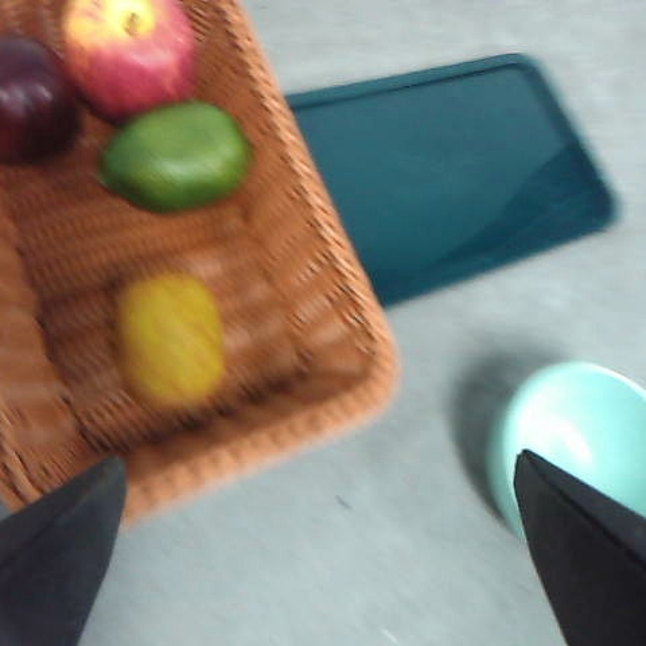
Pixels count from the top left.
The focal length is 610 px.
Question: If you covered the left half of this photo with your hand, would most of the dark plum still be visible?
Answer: No

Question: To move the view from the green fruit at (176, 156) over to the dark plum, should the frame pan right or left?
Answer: Left

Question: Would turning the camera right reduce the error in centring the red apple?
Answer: No

